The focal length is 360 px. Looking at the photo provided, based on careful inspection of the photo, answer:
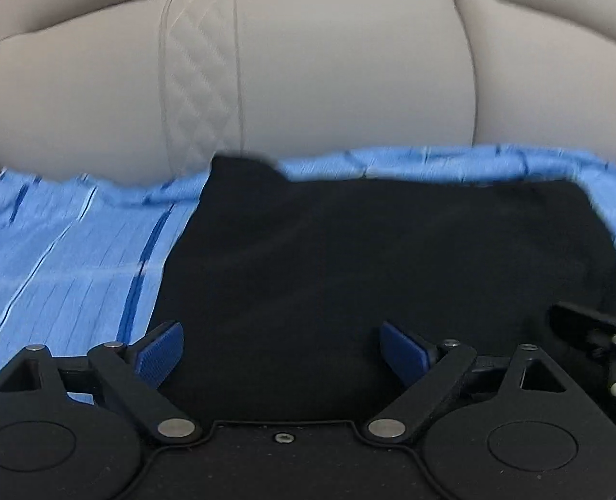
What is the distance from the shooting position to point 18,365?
2.80 inches

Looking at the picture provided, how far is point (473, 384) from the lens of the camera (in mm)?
89

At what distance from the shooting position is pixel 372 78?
36.8 cm

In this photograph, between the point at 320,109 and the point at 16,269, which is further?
the point at 320,109

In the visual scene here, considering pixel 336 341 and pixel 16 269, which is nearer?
pixel 336 341

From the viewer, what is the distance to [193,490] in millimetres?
45

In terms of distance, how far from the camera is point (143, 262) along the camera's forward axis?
249 mm

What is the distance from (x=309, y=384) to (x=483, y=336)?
0.292ft

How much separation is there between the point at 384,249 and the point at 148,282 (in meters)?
0.158

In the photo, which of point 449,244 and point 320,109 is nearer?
point 449,244

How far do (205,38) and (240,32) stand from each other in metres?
0.039

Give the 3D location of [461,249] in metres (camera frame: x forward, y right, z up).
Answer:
(0.200, 0.091, 0.000)

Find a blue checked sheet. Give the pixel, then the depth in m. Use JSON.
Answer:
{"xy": [45, 281], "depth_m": 0.227}

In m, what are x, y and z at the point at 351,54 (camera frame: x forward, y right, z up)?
(0.356, 0.051, 0.216)

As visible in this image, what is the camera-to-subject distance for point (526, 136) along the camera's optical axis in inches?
16.36

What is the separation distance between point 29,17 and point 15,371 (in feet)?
1.732

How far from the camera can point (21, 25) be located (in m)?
0.307

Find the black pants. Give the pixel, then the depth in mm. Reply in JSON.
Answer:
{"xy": [382, 271], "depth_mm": 195}

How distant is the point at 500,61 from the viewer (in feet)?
1.278
